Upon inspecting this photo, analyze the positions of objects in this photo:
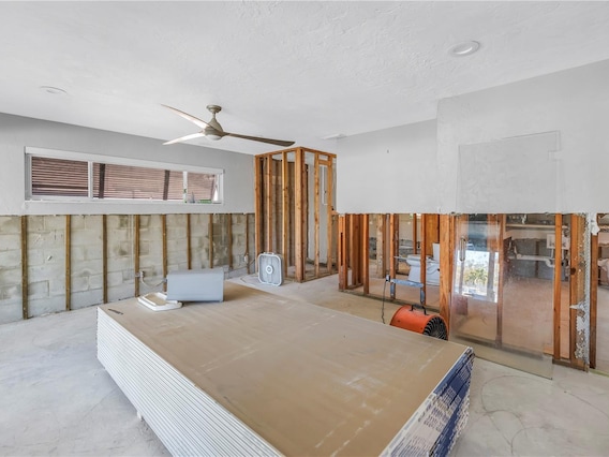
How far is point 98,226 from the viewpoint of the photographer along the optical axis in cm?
437

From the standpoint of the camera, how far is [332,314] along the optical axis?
250 centimetres

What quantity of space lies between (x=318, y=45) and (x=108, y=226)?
4.11m

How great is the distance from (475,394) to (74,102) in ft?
16.0

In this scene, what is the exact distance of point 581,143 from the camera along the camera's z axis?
8.46ft

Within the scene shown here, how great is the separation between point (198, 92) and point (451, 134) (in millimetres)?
2721

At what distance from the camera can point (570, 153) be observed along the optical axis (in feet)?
8.62

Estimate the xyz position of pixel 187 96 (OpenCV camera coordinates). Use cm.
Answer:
(-125, -140, 308)

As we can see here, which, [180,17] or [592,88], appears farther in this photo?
[592,88]

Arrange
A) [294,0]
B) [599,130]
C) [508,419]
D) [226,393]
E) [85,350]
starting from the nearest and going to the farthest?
[226,393], [294,0], [508,419], [599,130], [85,350]

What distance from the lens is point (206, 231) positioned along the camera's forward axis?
5.68 meters

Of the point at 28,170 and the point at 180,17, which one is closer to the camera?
the point at 180,17

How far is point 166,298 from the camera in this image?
2716 mm

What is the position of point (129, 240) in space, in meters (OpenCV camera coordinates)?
(-2.84, 0.20, 4.70)

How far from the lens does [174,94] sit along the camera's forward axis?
3055 millimetres

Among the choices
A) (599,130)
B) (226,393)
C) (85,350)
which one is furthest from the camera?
(85,350)

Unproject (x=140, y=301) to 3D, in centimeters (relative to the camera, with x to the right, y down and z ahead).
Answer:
(-153, 69, 272)

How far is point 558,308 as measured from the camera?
279cm

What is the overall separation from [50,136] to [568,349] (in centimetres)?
651

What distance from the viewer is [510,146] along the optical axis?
290 cm

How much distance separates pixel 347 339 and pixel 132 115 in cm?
373

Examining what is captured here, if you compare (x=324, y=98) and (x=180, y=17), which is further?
(x=324, y=98)

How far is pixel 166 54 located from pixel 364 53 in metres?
1.54
